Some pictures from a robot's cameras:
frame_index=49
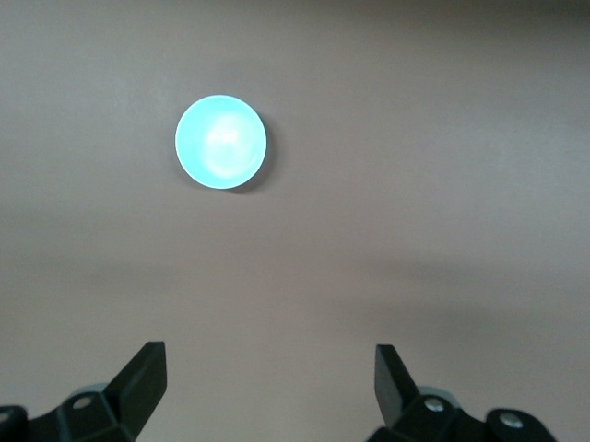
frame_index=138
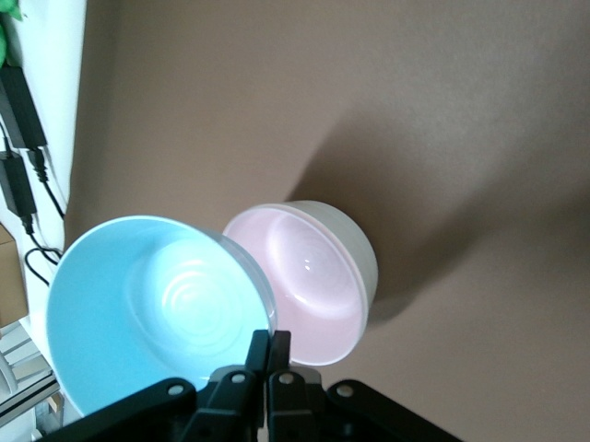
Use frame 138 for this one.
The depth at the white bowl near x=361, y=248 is 229 millimeters.
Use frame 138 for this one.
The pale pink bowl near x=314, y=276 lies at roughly 282 millimeters from the camera.
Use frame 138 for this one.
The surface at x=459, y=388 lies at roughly 249 millimeters from the camera.
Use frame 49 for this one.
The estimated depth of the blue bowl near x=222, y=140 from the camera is 500 millimeters.
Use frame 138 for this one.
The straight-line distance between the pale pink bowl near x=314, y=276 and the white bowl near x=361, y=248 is 65 millimeters.
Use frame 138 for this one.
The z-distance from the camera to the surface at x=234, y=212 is 321 millimeters.
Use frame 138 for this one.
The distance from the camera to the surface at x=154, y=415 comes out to 99 millimeters.
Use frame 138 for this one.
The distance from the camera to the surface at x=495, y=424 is 243 millimeters.
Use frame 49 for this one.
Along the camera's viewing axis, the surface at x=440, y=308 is 530 millimeters out.
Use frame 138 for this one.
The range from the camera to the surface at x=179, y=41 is 291 millimeters.
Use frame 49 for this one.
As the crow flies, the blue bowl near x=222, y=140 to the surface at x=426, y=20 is 321 millimeters.
